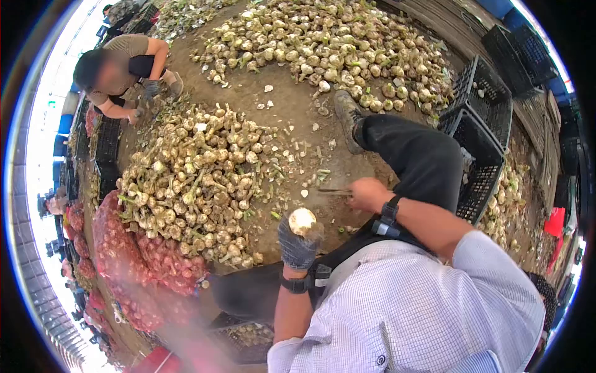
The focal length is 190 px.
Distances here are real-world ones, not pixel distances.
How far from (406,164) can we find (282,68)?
683 millimetres

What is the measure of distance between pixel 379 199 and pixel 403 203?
57 mm

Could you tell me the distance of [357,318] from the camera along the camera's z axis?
227 millimetres

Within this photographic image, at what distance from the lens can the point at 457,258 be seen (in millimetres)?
236

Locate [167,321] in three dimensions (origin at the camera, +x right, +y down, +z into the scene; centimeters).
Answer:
(-72.4, 69.2, 66.7)

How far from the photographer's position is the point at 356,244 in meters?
0.447

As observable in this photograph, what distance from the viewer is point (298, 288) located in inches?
13.40

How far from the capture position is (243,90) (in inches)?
30.63

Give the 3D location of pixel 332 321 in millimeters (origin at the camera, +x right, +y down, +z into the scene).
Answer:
(52, 204, 252)

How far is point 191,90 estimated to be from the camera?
2.674 feet

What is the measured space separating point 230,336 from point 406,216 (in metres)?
0.989

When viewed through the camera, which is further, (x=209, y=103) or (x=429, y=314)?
(x=209, y=103)

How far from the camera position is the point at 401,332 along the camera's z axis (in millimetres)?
160

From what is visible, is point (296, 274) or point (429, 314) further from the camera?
point (296, 274)

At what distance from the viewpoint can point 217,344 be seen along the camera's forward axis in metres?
0.715

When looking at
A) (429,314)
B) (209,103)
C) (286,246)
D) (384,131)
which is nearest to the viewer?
(429,314)

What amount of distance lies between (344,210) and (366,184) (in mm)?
326

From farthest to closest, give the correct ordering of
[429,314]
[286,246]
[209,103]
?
[209,103]
[286,246]
[429,314]

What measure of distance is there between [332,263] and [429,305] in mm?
271

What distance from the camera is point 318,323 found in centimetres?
27.4

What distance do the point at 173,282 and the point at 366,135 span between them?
97.6cm

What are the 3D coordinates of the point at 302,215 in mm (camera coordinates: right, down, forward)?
(3, 36, 318)

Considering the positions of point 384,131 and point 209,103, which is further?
point 209,103
